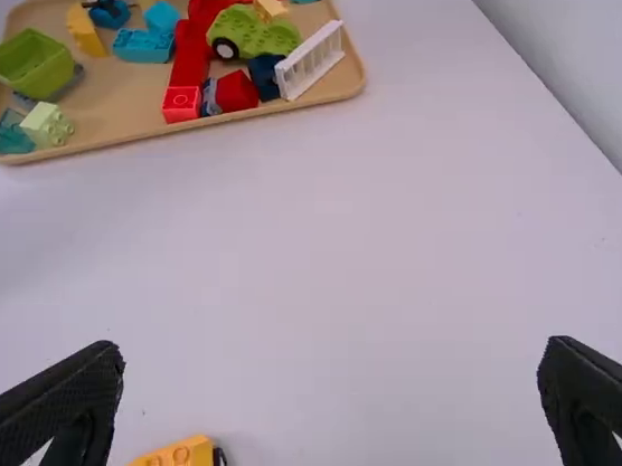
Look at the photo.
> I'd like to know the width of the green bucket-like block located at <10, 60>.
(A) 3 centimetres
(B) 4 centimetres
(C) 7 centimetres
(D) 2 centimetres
(C) 7 centimetres
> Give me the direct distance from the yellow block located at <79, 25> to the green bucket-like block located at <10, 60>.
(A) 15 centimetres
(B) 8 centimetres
(B) 8 centimetres
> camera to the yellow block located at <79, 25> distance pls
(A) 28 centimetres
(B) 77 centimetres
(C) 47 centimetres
(C) 47 centimetres
